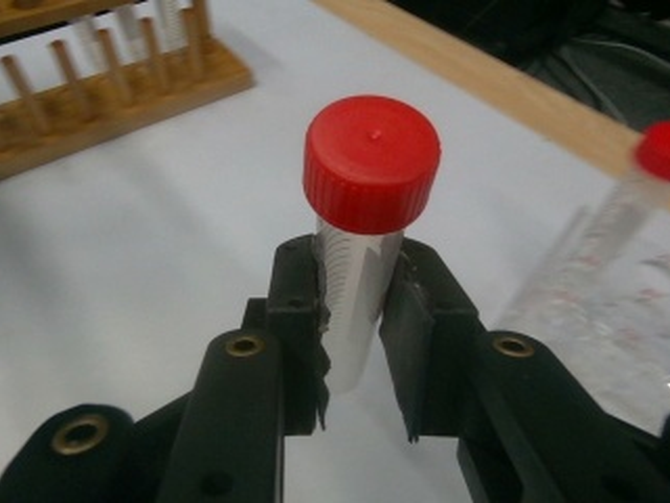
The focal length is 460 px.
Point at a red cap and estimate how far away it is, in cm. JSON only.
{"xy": [371, 143], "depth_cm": 5.5}
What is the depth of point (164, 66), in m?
0.343
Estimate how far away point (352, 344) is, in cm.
9.6
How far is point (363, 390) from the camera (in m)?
0.228
